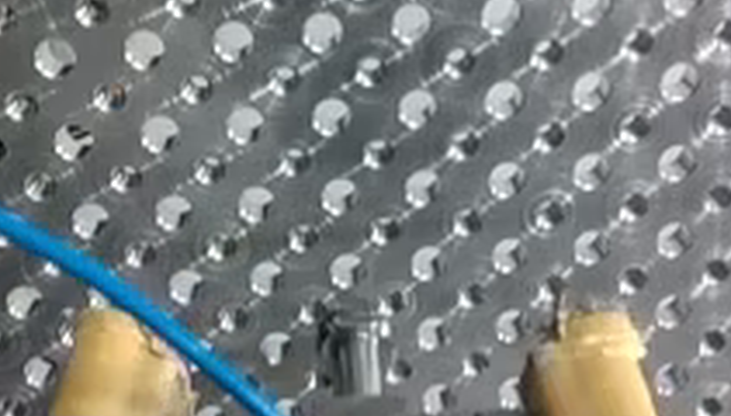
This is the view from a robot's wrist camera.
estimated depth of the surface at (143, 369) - 11.4 cm
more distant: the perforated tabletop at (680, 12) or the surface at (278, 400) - the surface at (278, 400)
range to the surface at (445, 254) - 25.4 cm
